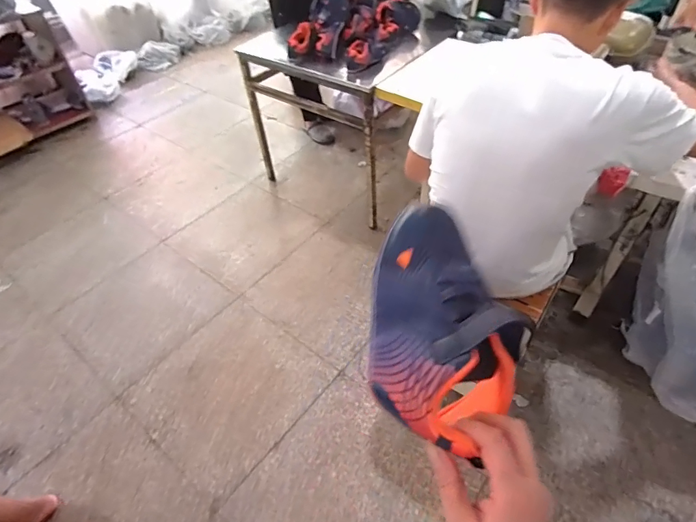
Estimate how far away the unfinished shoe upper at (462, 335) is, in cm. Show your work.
Endpoints: (447, 212), (449, 452)
True size: about 22.6 cm
Size in pixels = sqrt((449 - 447)^2 + (452 - 212)^2) = 240 px
Focal length: about 420 px
Distance from the camera = focal length * true size / size in pixels = 420 * 22.6 / 240 = 39.5 cm
